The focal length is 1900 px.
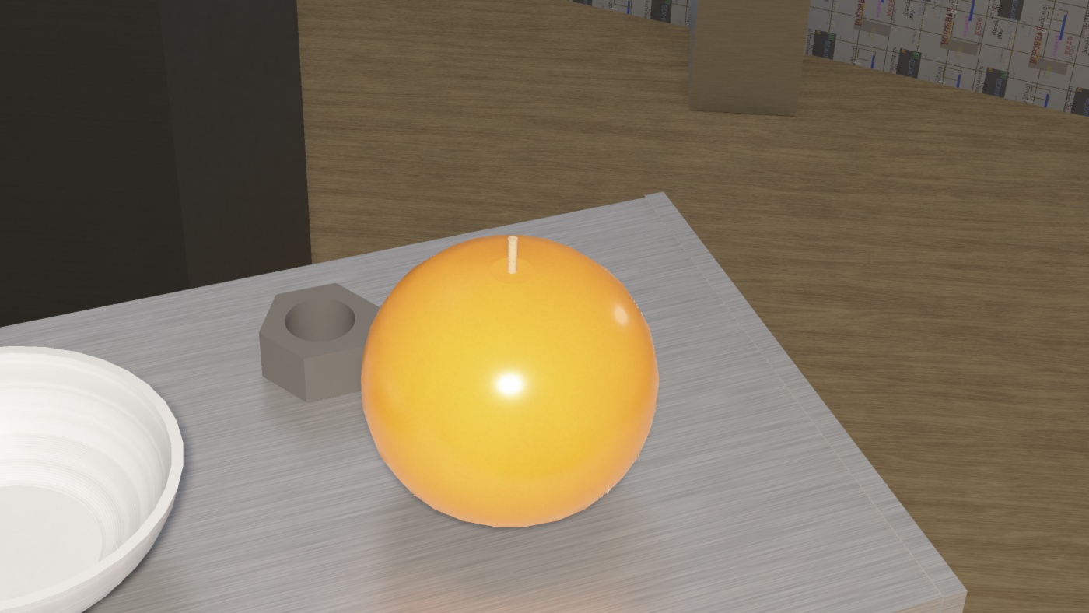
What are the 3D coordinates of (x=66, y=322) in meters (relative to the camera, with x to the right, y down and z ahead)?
(-0.147, 0.005, 0.584)

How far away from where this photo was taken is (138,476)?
508 millimetres

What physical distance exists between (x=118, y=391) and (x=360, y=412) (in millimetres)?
74

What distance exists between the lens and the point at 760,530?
0.521m

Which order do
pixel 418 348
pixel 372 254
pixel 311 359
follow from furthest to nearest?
pixel 372 254 → pixel 311 359 → pixel 418 348

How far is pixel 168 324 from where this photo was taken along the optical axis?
58.4 centimetres

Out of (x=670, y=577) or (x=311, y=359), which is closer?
(x=670, y=577)

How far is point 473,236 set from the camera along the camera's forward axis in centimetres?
62.5

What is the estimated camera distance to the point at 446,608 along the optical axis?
0.495 meters

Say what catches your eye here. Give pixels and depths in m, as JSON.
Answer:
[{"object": "nut", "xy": [316, 341], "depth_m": 0.553}]

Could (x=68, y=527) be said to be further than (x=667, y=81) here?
No

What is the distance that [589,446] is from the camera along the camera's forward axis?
0.481 m

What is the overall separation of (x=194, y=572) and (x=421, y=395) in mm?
82

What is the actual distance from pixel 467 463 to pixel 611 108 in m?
2.854

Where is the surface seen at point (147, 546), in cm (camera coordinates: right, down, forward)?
(-9.8, 6.0, 47.1)

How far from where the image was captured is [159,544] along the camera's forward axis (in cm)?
51.0

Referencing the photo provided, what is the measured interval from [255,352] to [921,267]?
2.480m

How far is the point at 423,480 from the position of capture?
48.9cm
